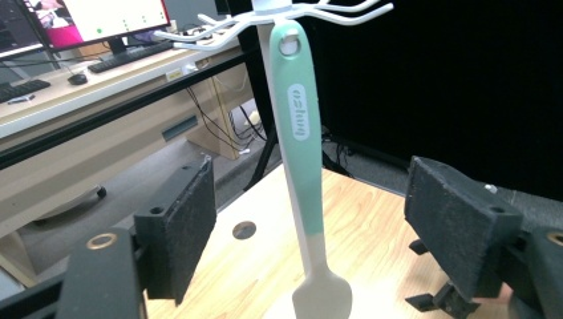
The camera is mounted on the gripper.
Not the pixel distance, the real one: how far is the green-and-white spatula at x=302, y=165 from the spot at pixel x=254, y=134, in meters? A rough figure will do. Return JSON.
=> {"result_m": 2.0}
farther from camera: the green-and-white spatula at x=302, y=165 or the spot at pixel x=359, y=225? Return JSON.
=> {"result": "spot at pixel x=359, y=225"}
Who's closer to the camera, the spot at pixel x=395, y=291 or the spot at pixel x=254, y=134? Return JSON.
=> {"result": "spot at pixel x=395, y=291"}
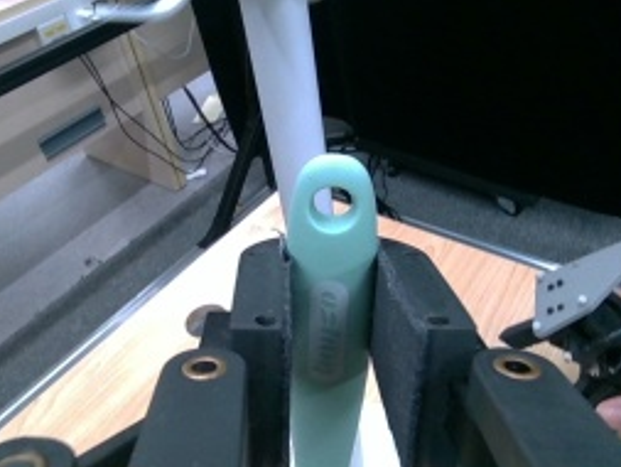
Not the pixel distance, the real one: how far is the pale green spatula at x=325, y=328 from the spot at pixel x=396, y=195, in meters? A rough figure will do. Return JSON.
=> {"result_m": 1.7}
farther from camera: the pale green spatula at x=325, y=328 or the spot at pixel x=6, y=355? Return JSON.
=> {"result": "spot at pixel x=6, y=355"}
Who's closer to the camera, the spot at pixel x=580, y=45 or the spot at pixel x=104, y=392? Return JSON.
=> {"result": "spot at pixel x=104, y=392"}
